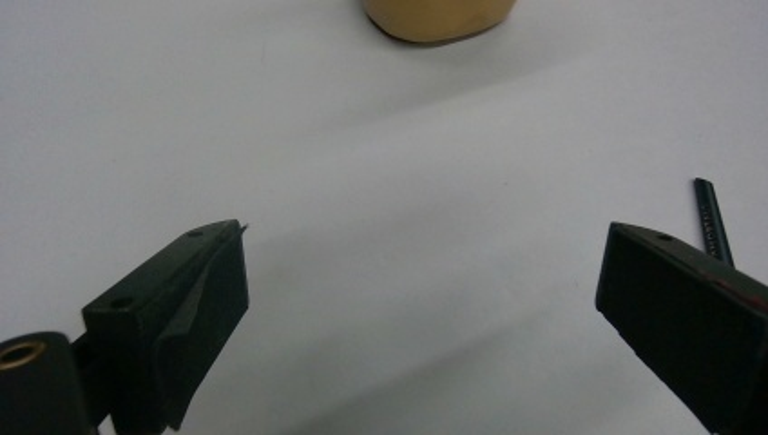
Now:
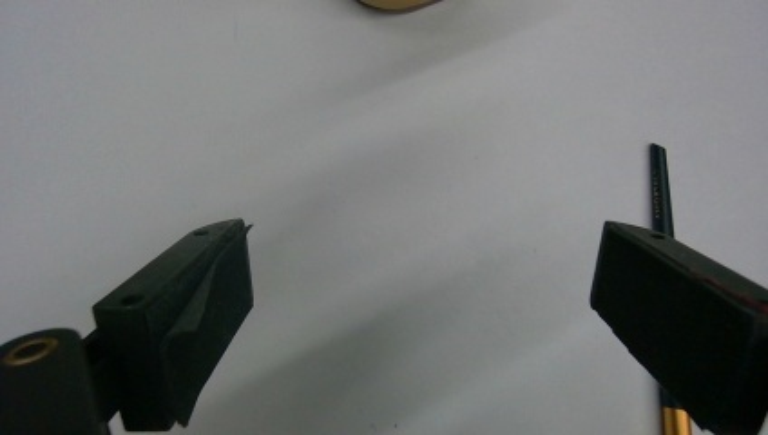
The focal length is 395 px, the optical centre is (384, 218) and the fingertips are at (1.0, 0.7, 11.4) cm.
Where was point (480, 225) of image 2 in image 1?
[512, 252]
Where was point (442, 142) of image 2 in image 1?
[468, 167]
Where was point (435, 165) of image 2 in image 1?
[460, 189]
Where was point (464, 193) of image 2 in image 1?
[493, 218]
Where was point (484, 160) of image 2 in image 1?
[514, 186]
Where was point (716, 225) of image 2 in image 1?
out of view
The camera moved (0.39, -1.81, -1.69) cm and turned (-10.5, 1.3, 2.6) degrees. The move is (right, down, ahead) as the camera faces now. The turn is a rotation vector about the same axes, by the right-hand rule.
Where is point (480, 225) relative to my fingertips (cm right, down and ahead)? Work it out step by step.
Same point in image 1: (512, 252)
Lens distortion: small
Corrected for the turn = (512, 252) rotated by (10.5, -1.3, -2.6) degrees = (502, 174)
Parallax in y = 174 - 225 = -51 px
Pixels from centre = 174 - 218 = -44 px
Depth = (focal length × move down - pixels from centre × move ahead) / parallax = (395 × (-1.81) - (-44) × (-1.69)) / (-51) = (-714.95 - 74.36) / (-51) = -789.31 / (-51) = 15.5 cm
Right of the camera = (x - centre x) × depth / focal length = (480 - 384) × 15.5 / 395 = 3.8 cm
Down from the camera = (y - centre y) × depth / focal length = (225 - 218) × 15.5 / 395 = 0.3 cm
From the fingertips = (right, down, depth) - fingertips = (3.8, 0.3, 15.5) - (1.0, 0.7, 11.4) = (2.8, -0.4, 4.1) cm
Between the fingers? no
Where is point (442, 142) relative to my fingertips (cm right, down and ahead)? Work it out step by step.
Same point in image 1: (468, 167)
Lens distortion: small
Corrected for the turn = (468, 167) rotated by (10.5, -1.3, -2.6) degrees = (458, 87)
Parallax in y = 87 - 142 = -55 px
Pixels from centre = 87 - 218 = -131 px
Depth = (focal length × move down - pixels from centre × move ahead) / parallax = (395 × (-1.81) - (-131) × (-1.69)) / (-55) = (-714.95 - 221.39) / (-55) = -936.34 / (-55) = 17.0 cm
Right of the camera = (x - centre x) × depth / focal length = (442 - 384) × 17.0 / 395 = 2.5 cm
Down from the camera = (y - centre y) × depth / focal length = (142 - 218) × 17.0 / 395 = -3.3 cm
From the fingertips = (right, down, depth) - fingertips = (2.5, -3.3, 17.0) - (1.0, 0.7, 11.4) = (1.5, -4.0, 5.6) cm
Between the fingers? no
